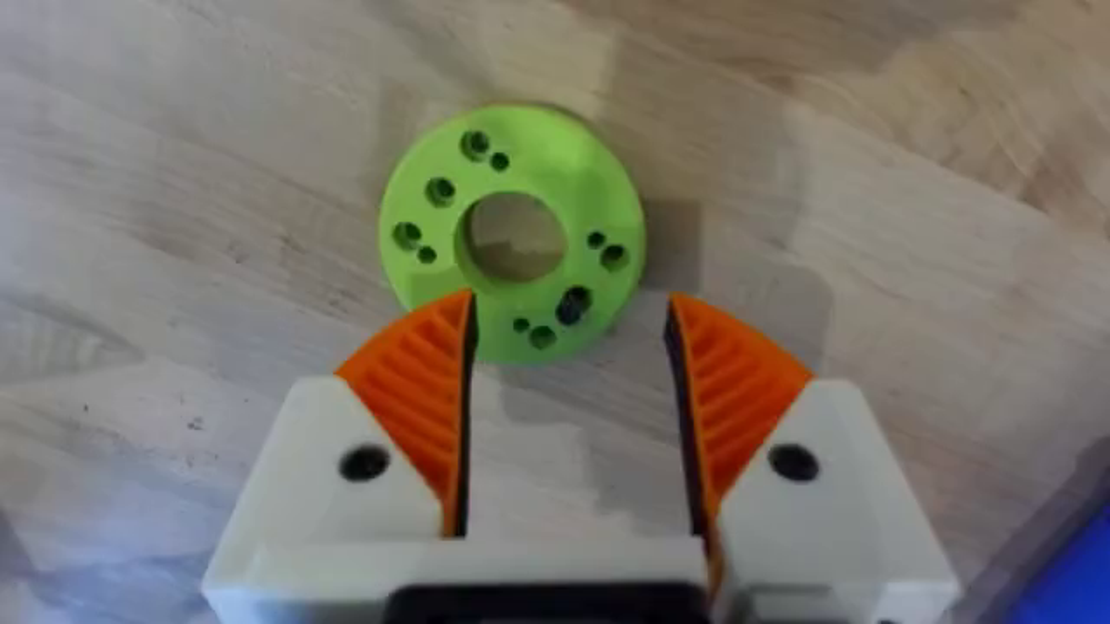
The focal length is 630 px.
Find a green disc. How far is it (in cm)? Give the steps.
Pixel: (526, 149)
Edge pixels: (407, 155), (624, 305)
Size in the image = √((624 − 407)² + (305 − 155)²) = 264 px
Actual size ≈ 8.6 cm
Depth = focal length × actual size / size in the image = 630 × 8.6 / 264 = 20.5 cm
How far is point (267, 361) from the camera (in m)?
0.253
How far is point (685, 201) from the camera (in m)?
0.222
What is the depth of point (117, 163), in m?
0.226
